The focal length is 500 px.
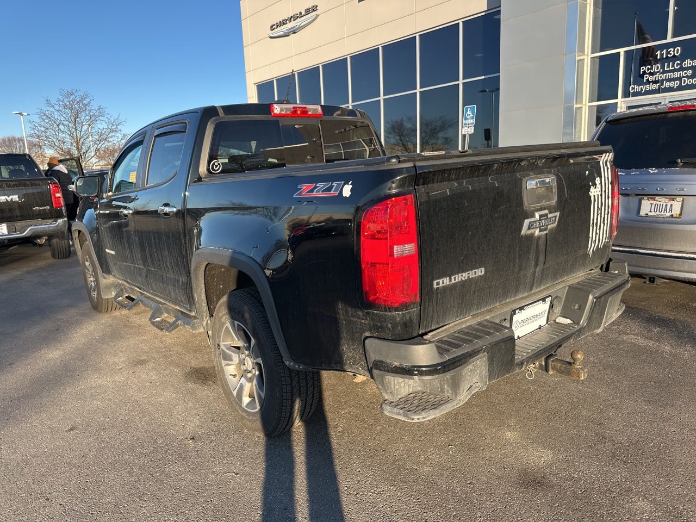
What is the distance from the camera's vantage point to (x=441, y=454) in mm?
2854

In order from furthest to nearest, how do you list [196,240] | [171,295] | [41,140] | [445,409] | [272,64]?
[41,140] > [272,64] > [171,295] > [196,240] > [445,409]

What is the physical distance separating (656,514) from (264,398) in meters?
2.05

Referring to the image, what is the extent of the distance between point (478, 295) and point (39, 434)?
9.68ft

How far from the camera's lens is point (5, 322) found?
230 inches

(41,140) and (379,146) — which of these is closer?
(379,146)

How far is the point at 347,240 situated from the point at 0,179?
8.59 meters

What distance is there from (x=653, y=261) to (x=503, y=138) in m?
8.01

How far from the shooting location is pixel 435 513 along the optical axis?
238 cm

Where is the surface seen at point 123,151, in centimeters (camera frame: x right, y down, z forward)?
(-219, -106, 490)

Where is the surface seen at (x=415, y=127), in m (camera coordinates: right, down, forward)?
(1.96, -3.87, 14.56)

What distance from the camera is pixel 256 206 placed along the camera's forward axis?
2.76 m

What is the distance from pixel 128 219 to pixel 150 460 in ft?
7.41

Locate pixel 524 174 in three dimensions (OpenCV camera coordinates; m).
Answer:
(0.93, -0.45, 2.64)

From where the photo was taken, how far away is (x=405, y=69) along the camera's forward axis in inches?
566

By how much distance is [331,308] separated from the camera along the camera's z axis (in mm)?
2371

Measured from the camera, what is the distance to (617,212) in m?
3.39

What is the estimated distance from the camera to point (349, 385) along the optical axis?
3.76 metres

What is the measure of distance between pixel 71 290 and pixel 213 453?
550cm

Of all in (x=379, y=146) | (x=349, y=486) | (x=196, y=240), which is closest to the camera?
(x=349, y=486)

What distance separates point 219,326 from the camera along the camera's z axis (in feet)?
10.7

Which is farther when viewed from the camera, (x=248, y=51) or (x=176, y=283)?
(x=248, y=51)

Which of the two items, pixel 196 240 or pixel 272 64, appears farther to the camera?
pixel 272 64
